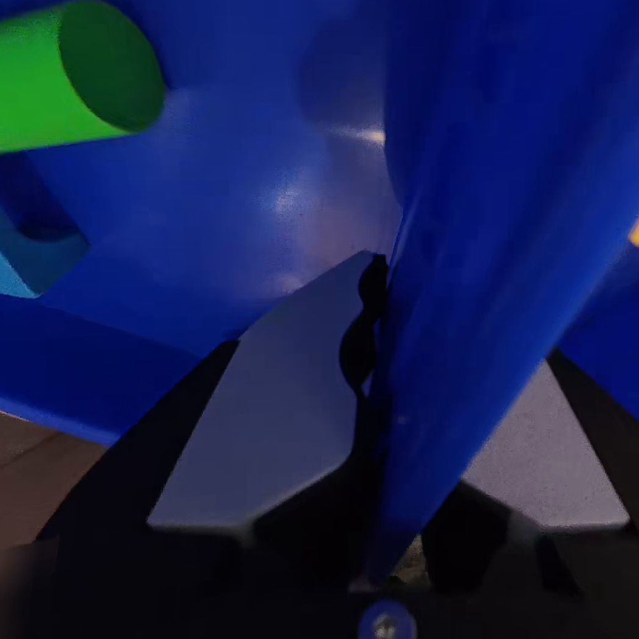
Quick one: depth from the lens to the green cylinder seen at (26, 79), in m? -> Maybe 0.123 m.
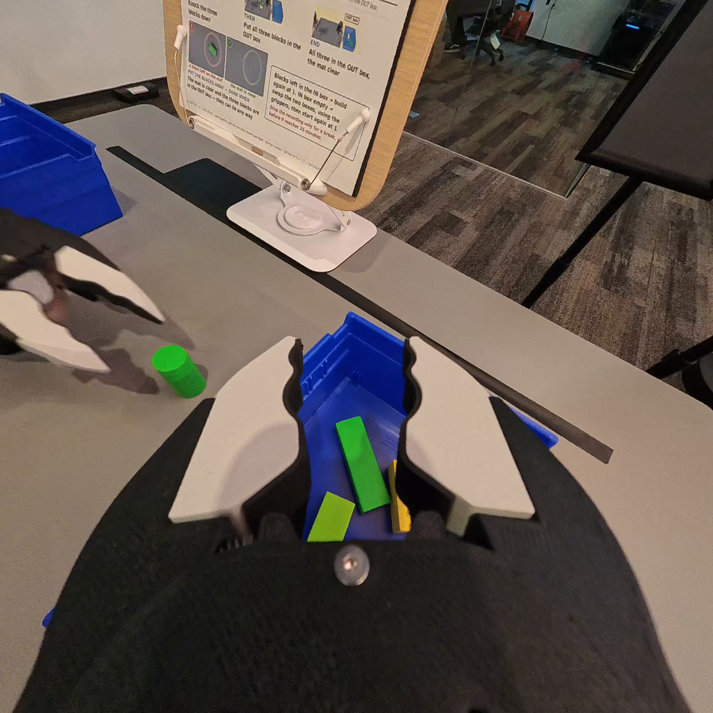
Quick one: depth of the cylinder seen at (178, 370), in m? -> Maybe 0.289 m.
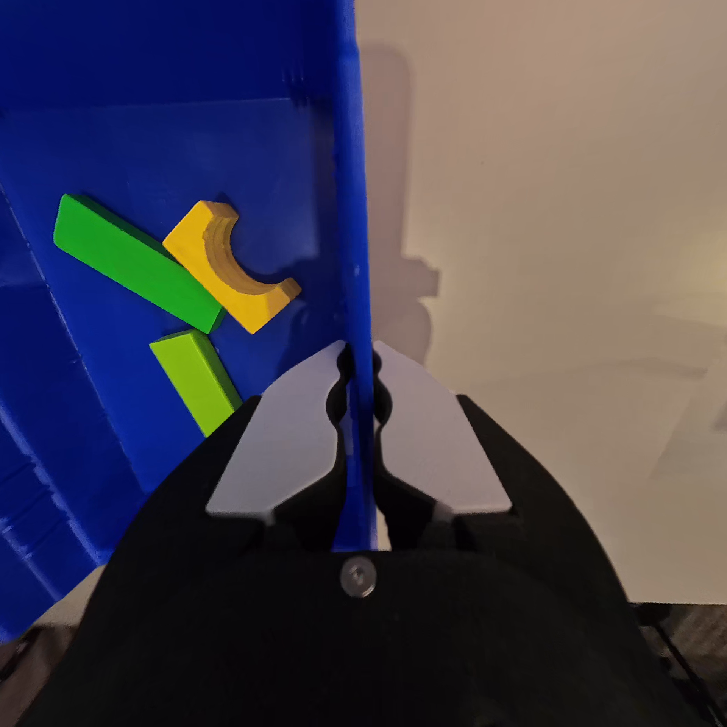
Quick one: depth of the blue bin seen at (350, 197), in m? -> Maybe 0.086 m.
